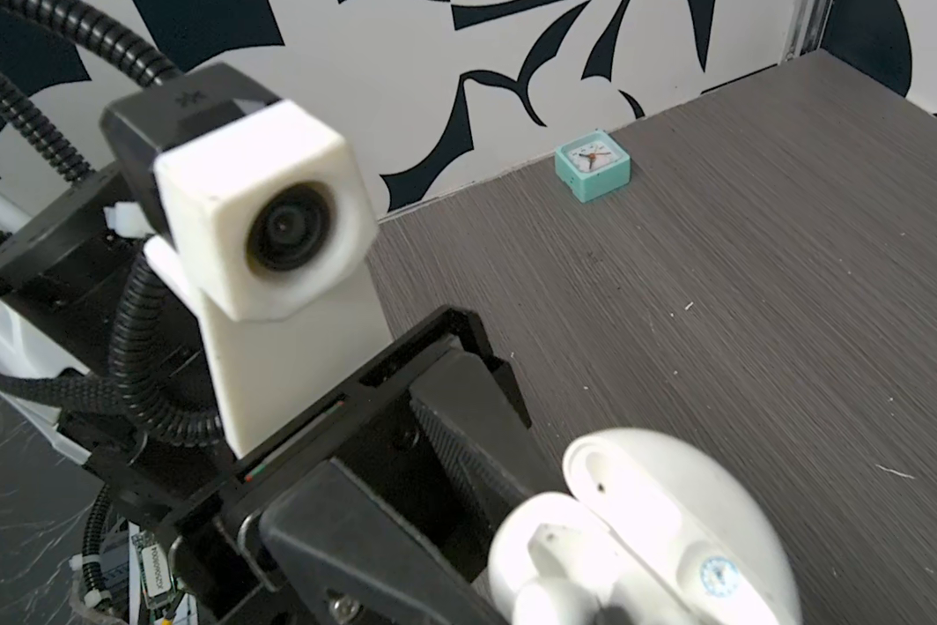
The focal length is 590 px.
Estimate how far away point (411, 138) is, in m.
0.660
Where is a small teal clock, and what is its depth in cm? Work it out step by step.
Location: (593, 163)
Edges: (561, 180), (625, 151)
Apparent span = sqrt((625 - 561)^2 + (180 - 151)^2) = 70 px
Real span: about 7.1 cm
Distance = focal length * real span / apparent span = 590 * 7.1 / 70 = 59.8 cm
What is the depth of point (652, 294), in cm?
52.5
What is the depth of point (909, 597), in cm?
35.8
